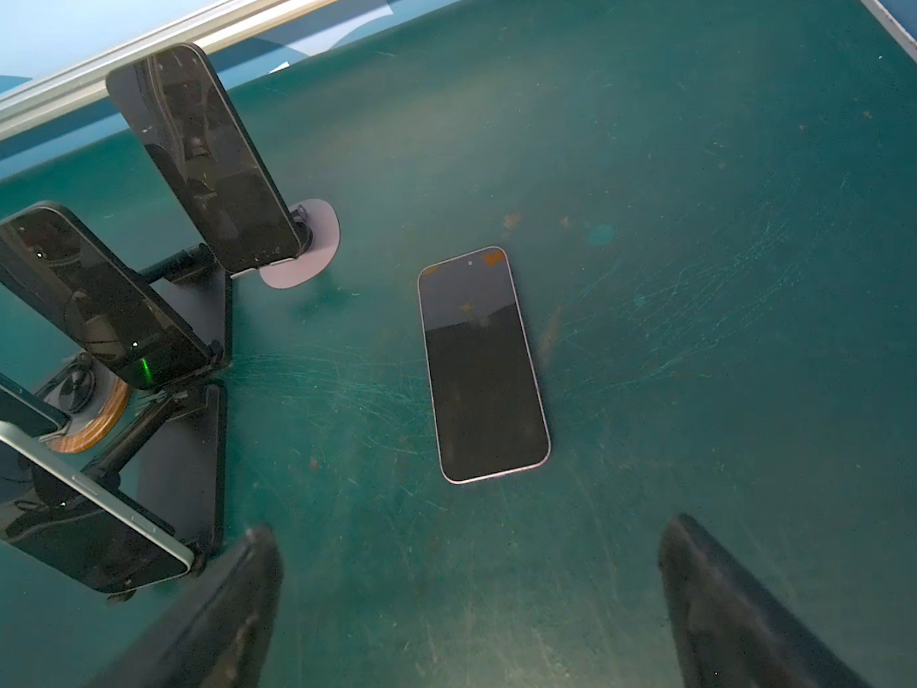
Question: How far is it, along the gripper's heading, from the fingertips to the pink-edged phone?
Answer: 187mm

